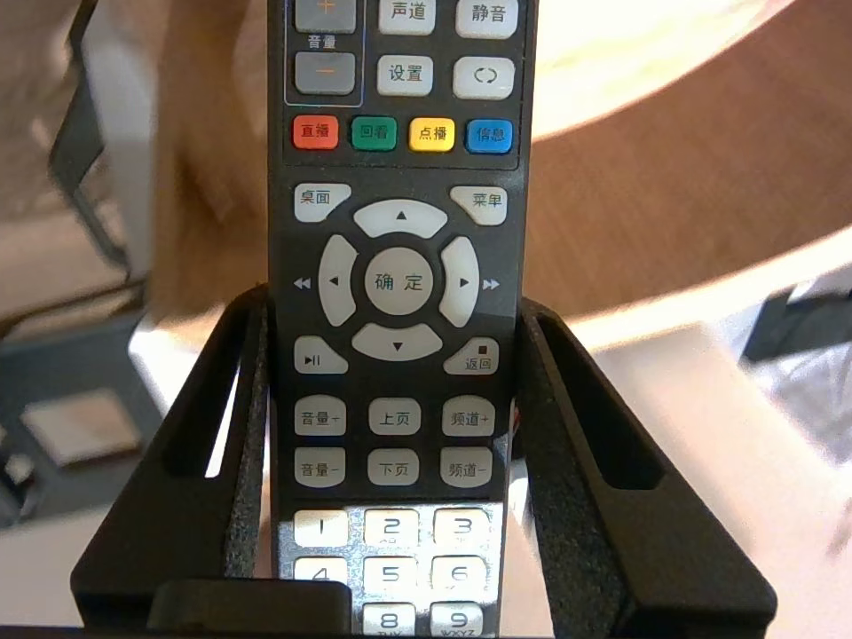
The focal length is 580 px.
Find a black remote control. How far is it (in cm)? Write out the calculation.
Pixel: (398, 284)
Endpoints: (272, 318), (516, 318)
Size in the image = 516 - 272 = 244 px
Physical size ≈ 4.3 cm
Depth = focal length × physical size / size in the image = 580 × 4.3 / 244 = 10.2 cm
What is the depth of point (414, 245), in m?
0.100
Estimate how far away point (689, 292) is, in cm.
21.2
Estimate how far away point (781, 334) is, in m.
0.390
